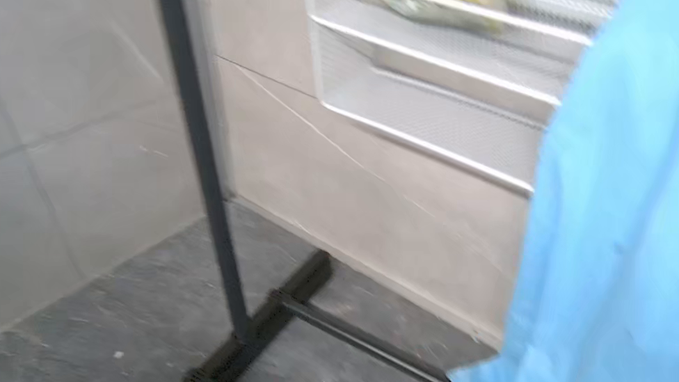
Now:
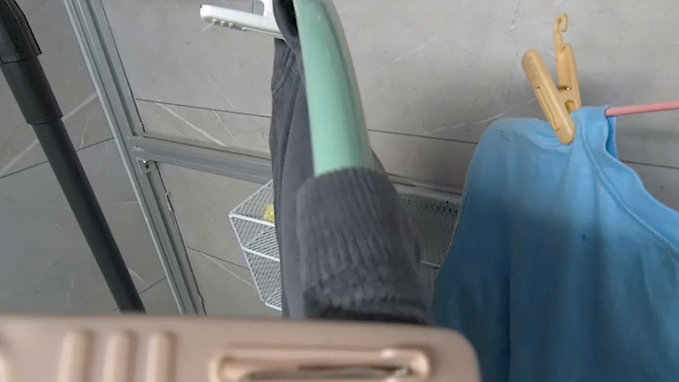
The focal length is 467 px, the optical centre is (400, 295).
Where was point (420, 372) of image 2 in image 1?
moved
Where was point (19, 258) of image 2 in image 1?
[25, 6]
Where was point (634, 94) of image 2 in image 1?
out of view
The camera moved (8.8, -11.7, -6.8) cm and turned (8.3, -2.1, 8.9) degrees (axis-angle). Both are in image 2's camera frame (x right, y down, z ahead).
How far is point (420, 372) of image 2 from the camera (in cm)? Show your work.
Same point in image 1: it moved, so can't triangulate
Depth by eye ≈ 6.5 cm
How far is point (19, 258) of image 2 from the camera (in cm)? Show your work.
Same point in image 1: (25, 6)
Lens distortion: small, but non-square pixels can throw off triangulation
Depth by eye ≈ 67.5 cm
